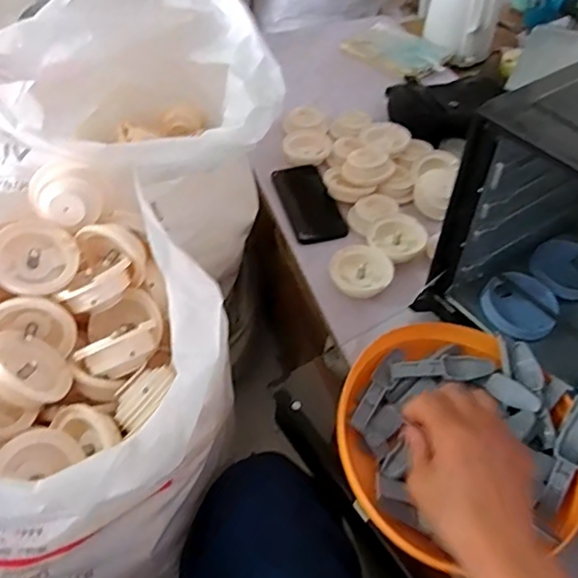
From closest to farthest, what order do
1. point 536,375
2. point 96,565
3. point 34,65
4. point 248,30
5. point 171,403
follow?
point 171,403
point 96,565
point 536,375
point 34,65
point 248,30

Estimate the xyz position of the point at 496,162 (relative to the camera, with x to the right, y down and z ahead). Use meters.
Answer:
(0.204, -0.126, 0.557)

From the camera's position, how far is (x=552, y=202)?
2.287 feet

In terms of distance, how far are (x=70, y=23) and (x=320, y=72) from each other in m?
0.56

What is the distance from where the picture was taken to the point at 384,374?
1.914 feet

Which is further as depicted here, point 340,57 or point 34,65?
point 340,57

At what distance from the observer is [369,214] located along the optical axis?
2.637 ft

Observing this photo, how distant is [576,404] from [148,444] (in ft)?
1.25

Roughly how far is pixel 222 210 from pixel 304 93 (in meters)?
0.41

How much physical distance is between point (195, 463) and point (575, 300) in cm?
50.3

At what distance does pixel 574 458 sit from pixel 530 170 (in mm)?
287

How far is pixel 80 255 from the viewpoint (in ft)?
1.86

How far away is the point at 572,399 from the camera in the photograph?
0.55 m

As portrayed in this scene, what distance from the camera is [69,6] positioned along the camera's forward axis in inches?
26.89

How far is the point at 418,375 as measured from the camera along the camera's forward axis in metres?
0.58

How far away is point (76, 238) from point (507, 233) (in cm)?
48.6

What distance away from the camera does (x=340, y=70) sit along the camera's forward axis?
112.6 centimetres

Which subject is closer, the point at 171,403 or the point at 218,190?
the point at 171,403

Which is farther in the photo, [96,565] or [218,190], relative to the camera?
[218,190]

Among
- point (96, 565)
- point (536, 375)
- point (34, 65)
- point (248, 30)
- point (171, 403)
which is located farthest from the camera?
point (248, 30)

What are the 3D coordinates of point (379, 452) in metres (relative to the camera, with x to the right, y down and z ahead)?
(0.081, 0.147, 0.534)

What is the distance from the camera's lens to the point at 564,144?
1.558 ft

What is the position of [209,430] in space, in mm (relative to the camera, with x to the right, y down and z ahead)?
(-71, 124, 510)
